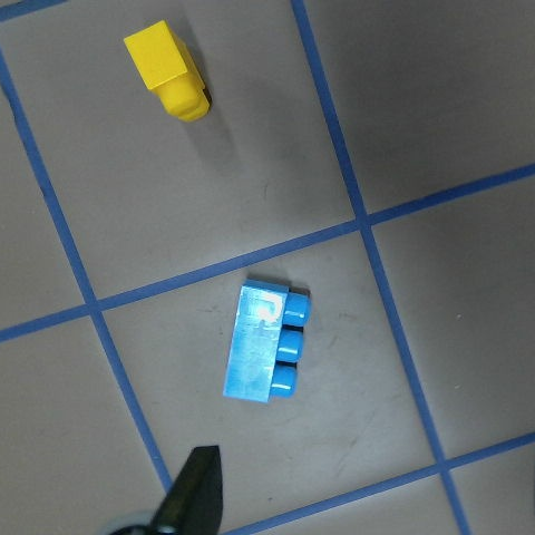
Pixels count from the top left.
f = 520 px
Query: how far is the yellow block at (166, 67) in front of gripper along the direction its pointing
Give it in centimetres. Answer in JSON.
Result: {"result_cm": 21.3}
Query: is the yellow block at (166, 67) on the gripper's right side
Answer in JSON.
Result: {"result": false}
